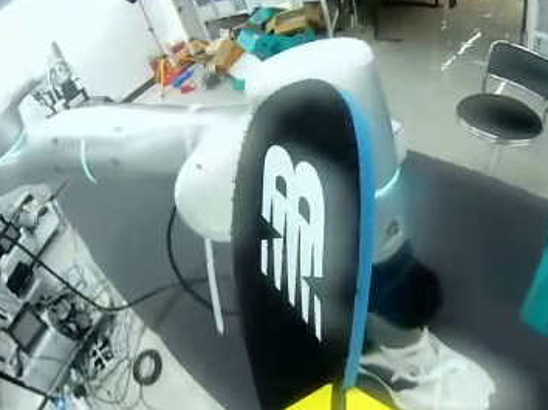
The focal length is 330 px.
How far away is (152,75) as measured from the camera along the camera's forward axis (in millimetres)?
4608

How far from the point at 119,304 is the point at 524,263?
6.352ft

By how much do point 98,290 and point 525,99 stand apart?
3.390 metres

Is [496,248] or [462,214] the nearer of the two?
[496,248]

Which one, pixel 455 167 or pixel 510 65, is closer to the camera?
pixel 455 167

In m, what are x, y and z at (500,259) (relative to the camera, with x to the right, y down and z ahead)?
(0.412, 0.086, 0.489)

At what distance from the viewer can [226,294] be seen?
0.642m

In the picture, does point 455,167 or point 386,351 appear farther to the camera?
point 455,167

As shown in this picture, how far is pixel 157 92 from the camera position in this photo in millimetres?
4488

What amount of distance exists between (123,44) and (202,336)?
4.739m

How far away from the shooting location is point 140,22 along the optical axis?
12.958ft

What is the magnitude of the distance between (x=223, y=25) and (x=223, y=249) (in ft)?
15.094

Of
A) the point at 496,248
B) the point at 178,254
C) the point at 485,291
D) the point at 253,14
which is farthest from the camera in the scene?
the point at 253,14

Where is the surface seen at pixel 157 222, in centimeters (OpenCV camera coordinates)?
(-33.4, 3.6, 89.3)

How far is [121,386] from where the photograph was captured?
142.2cm

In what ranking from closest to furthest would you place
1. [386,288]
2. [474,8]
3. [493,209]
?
[386,288] → [493,209] → [474,8]

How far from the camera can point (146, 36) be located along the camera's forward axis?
13.631 feet

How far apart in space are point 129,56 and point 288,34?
2525mm

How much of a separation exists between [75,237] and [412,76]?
126.46 inches

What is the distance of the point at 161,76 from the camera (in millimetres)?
4445

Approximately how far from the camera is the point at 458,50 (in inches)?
110.47

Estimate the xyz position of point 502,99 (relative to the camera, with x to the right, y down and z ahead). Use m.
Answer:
(0.952, -0.521, 1.135)

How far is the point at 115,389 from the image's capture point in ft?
4.662
